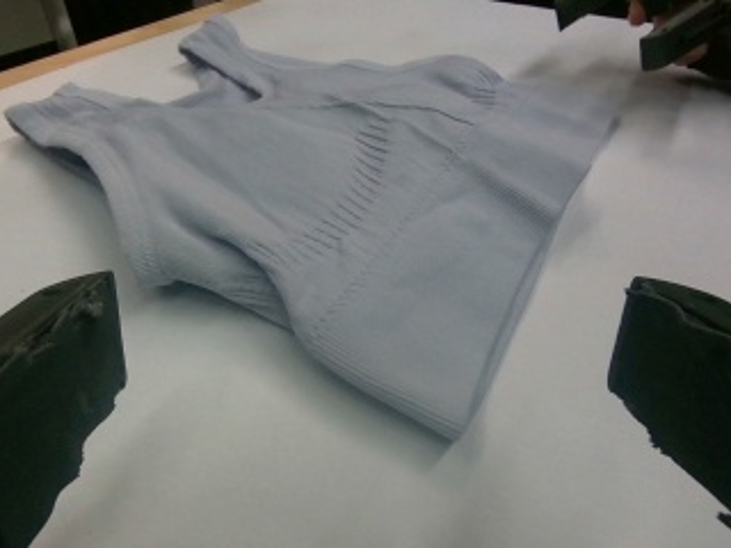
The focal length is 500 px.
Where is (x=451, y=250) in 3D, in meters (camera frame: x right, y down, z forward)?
(0.037, -0.010, 0.221)

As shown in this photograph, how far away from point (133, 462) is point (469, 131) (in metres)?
0.209

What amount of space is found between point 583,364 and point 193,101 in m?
0.279

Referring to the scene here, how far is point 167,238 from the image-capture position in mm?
190

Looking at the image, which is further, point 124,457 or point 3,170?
point 3,170

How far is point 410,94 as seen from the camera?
0.337 meters

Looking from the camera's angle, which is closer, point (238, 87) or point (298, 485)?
point (298, 485)

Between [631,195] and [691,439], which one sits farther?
[631,195]

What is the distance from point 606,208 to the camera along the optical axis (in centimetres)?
27.0

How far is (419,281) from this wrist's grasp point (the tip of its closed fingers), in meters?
0.092

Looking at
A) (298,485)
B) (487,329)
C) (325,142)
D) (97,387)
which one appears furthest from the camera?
(325,142)

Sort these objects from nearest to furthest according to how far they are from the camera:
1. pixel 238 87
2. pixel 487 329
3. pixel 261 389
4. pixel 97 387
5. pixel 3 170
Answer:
pixel 97 387 < pixel 261 389 < pixel 487 329 < pixel 3 170 < pixel 238 87

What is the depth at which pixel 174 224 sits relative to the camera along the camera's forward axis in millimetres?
194

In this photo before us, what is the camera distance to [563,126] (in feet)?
1.067

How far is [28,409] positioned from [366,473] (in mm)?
116

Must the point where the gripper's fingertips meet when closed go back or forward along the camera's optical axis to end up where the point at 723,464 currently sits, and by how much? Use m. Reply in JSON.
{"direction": "back", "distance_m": 0.040}

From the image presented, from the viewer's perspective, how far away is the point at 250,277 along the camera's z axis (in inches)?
7.43

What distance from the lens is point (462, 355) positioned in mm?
183

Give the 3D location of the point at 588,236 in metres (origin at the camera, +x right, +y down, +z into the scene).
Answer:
(0.108, -0.018, 0.253)

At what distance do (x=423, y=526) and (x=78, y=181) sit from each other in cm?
25.5

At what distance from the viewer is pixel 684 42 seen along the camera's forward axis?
30.2cm

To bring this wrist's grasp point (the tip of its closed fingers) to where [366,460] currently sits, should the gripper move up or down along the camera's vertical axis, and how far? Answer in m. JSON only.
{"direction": "down", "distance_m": 0.052}

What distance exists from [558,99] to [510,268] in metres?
0.187

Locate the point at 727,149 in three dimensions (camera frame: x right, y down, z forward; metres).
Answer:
(0.219, -0.076, 0.321)

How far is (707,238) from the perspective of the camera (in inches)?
9.99

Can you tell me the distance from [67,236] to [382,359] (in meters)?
0.175

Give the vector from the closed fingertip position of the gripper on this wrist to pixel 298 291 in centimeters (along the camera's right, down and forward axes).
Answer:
(-2.4, -0.1, 6.6)
